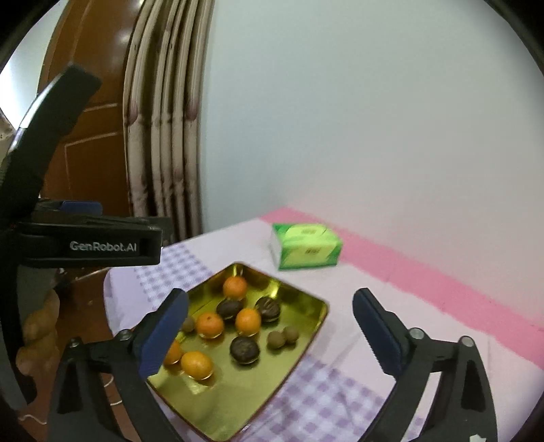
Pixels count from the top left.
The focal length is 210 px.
Question: The gold tray at column 306, row 347 — depth? In cm, please. No need to be exact.
Answer: About 21 cm.

Question: Give me the depth of the oranges at column 210, row 325. In cm, please. No need to be exact.
Answer: About 25 cm.

Question: is the spot at column 156, row 73 closer than 45 cm to the camera
Answer: No.

